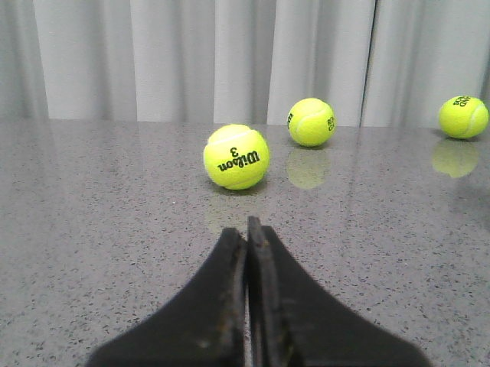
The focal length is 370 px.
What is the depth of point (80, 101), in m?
0.680
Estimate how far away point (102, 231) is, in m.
0.329
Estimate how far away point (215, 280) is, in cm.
8.5
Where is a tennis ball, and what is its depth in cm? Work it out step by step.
Location: (235, 154)
Endpoints: (206, 144), (266, 169)
Span in pixels = √((266 - 206)² + (169 - 144)²) = 65 px
True span ≈ 6.8 cm
Distance = focal length × true span / span in pixels = 370 × 6.8 / 65 = 38.7 cm
